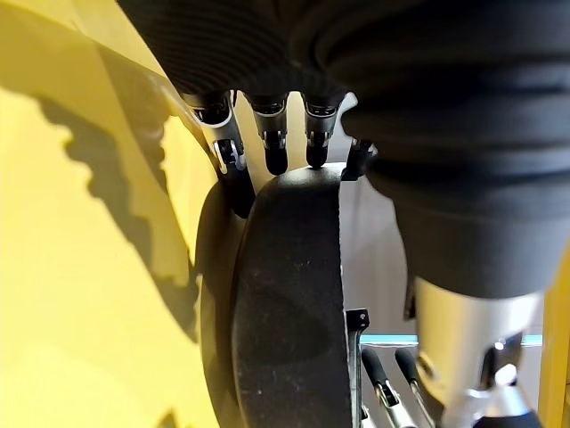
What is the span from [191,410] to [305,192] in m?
0.10

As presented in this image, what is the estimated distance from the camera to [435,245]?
0.06 metres

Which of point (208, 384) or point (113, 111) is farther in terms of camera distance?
point (208, 384)

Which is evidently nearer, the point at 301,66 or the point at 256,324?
the point at 301,66

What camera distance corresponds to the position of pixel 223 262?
0.475 ft

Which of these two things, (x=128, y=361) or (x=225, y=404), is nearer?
(x=128, y=361)

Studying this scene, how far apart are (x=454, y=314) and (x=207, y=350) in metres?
0.10

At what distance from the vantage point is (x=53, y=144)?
0.235 feet

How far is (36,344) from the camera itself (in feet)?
0.20

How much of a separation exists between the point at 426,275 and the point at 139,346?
8.7 cm

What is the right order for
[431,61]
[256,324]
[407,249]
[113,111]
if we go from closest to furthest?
[431,61] < [407,249] < [113,111] < [256,324]

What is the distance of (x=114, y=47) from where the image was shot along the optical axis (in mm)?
97

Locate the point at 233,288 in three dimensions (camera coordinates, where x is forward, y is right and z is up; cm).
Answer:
(12.5, -2.6, -2.6)

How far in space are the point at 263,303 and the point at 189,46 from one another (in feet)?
0.30

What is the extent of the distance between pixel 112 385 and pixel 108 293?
25 mm

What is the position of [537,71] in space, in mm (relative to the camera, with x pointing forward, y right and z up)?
(41, 37, 24)

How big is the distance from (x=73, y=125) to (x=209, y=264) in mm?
75

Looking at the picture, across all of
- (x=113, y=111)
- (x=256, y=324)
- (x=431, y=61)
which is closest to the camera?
(x=431, y=61)

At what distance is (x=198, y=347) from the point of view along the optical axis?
0.12m

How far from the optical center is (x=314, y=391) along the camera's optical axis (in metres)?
0.11

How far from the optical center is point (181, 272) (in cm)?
11.3

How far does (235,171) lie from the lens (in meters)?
0.15

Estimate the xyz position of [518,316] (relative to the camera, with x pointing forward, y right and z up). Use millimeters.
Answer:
(61, 50, -19)
